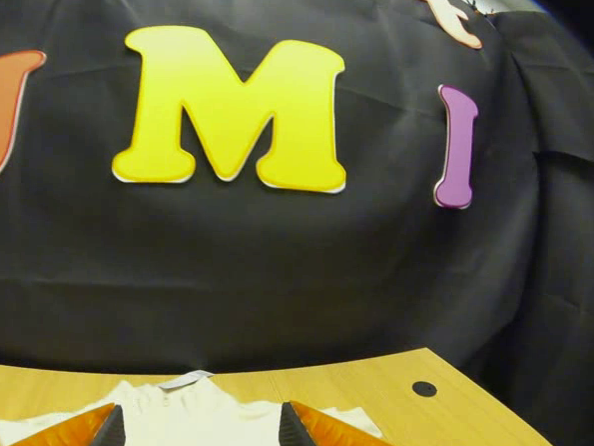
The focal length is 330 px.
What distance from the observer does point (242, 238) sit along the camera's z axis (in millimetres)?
467

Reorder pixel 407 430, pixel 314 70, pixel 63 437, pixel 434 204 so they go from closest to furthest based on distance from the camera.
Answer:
pixel 63 437 < pixel 407 430 < pixel 314 70 < pixel 434 204

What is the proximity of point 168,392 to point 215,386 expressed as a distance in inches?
2.93

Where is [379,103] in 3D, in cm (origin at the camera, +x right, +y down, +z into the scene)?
(16.6, -25.3, 54.9)

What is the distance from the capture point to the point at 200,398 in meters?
0.369

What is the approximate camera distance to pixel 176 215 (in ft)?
1.404

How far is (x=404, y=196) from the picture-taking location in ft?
1.843

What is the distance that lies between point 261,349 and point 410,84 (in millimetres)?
646

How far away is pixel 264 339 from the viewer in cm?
51.0

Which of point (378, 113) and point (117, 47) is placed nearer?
point (117, 47)

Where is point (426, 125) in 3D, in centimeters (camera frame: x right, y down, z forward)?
(26.2, -22.0, 56.6)

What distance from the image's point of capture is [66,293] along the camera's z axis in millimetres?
375

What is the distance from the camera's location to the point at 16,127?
0.325 m

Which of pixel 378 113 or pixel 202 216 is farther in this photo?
pixel 378 113

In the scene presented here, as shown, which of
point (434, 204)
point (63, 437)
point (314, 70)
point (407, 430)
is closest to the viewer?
point (63, 437)

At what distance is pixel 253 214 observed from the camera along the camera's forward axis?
0.469 m

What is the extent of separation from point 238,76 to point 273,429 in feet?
1.860

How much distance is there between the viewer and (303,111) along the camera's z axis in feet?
1.584

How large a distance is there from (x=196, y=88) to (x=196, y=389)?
50.5cm

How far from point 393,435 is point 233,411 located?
0.783 ft

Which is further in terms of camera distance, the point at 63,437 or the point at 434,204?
the point at 434,204

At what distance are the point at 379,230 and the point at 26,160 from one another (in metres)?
0.587

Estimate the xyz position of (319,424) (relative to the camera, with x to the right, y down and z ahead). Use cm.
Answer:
(1.6, 9.5, 11.2)
